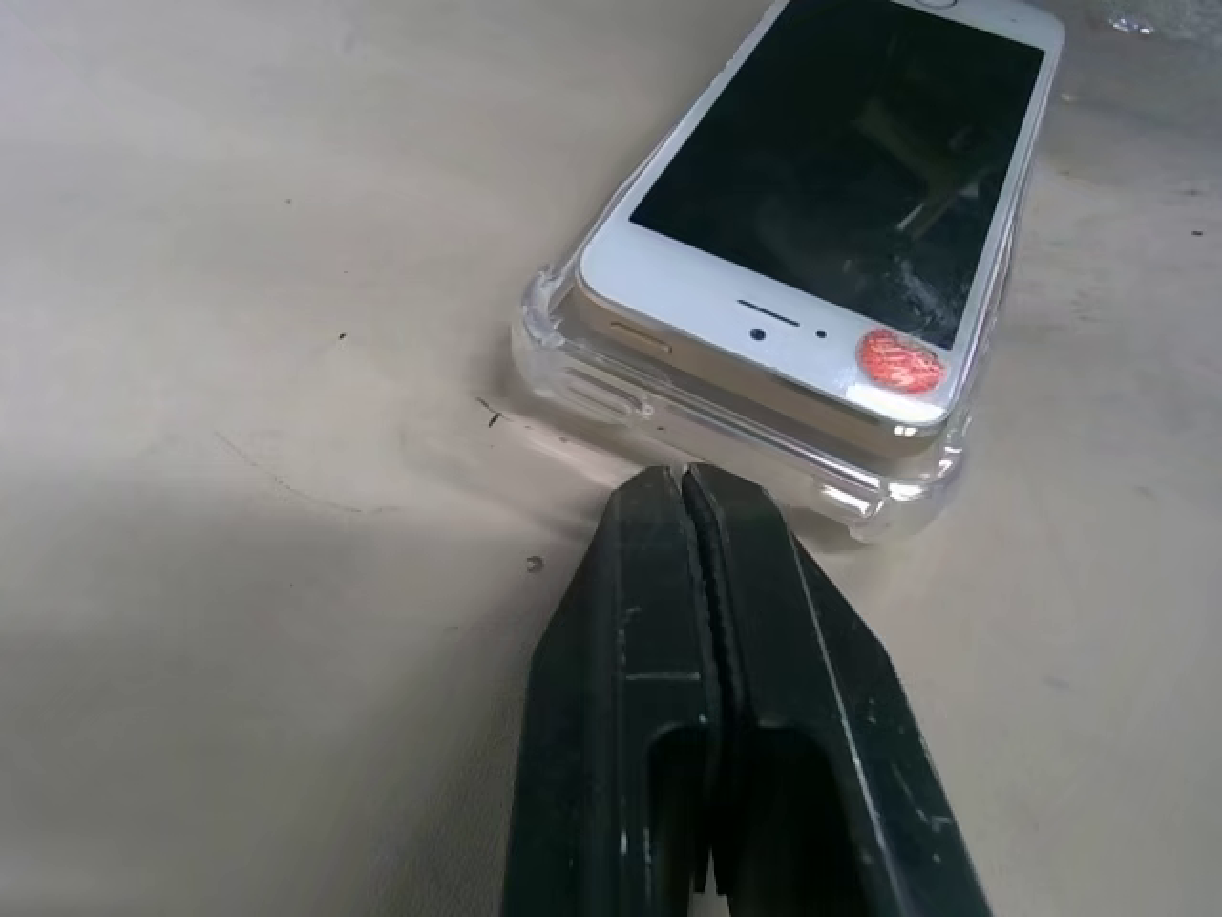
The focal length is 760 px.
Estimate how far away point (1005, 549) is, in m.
0.100
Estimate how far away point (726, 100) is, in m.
0.131
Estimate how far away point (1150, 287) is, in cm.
13.3
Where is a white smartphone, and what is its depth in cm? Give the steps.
Location: (816, 228)
Edges: (687, 112), (1009, 238)
Size in pixels = √((1009 - 687)² + (238 - 112)²) = 346 px
Real size ≈ 5.6 cm
Distance from the camera = focal length · real size / size in pixels = 760 · 5.6 / 346 = 12.3 cm
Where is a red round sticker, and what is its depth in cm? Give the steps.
Location: (892, 362)
Edges: (860, 346), (938, 382)
Size in pixels = √((938 - 860)² + (382 - 346)²) = 86 px
Real size ≈ 1.2 cm
Distance from the camera = focal length · real size / size in pixels = 760 · 1.2 / 86 = 10.6 cm
